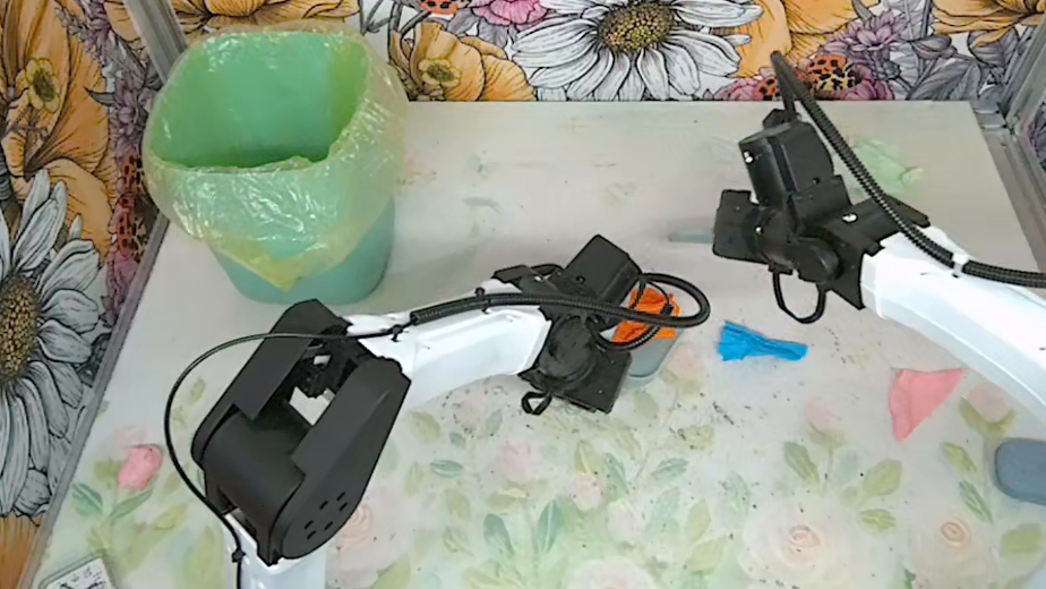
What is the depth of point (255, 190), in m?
0.812
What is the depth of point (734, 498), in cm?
88.1
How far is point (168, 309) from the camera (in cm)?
101.2
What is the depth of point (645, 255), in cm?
107.3
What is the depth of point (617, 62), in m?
1.215
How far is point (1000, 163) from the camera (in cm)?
118.5
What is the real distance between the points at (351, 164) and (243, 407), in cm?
34.2
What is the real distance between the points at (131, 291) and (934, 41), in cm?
112.0
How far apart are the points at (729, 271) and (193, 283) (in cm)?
64.5
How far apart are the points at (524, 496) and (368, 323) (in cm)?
41.3
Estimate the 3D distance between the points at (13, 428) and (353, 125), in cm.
45.3
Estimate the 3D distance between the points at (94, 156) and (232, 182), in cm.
30.8
